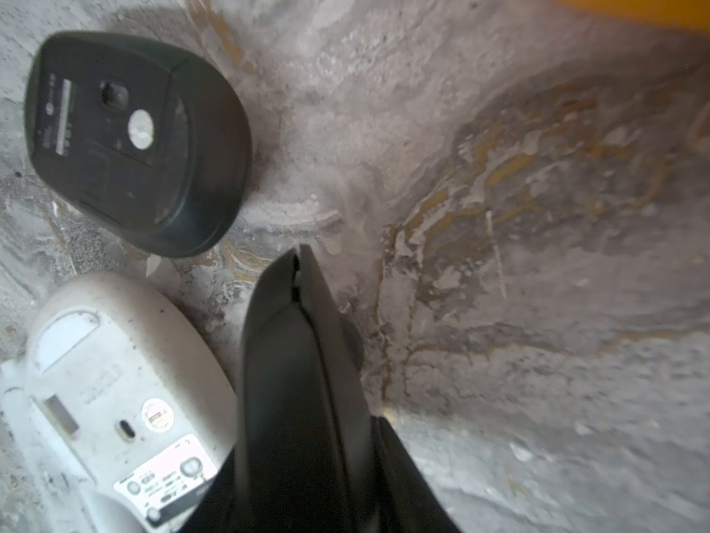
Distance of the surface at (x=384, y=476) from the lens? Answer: 2.7 inches
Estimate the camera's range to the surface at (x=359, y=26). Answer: 3.7 inches
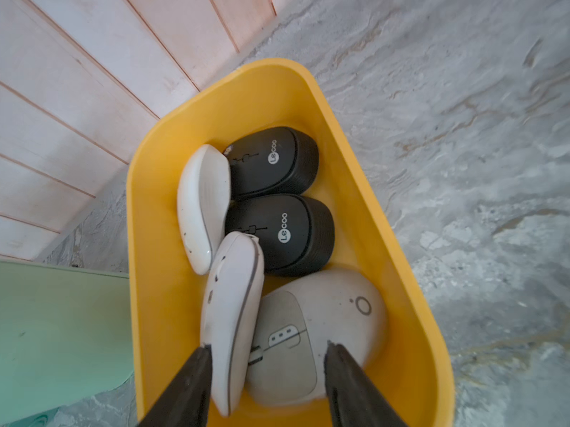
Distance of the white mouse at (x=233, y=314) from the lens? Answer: 4.9 inches
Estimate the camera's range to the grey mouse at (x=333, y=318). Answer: 5.3 inches
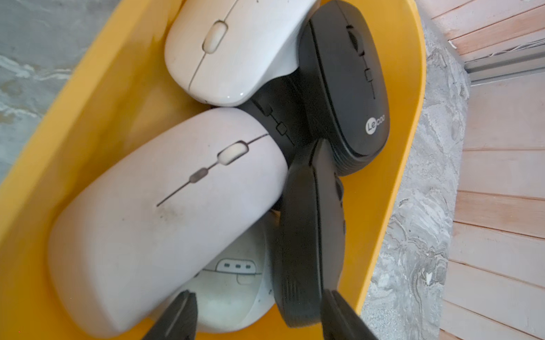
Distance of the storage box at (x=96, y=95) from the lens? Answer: 2.6 inches
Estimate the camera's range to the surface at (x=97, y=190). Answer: 3.5 inches
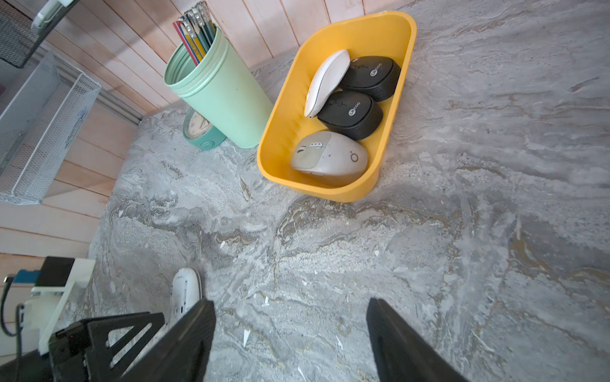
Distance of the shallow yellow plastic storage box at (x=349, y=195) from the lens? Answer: 9.3 inches
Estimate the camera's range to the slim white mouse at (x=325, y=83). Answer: 12.3 inches
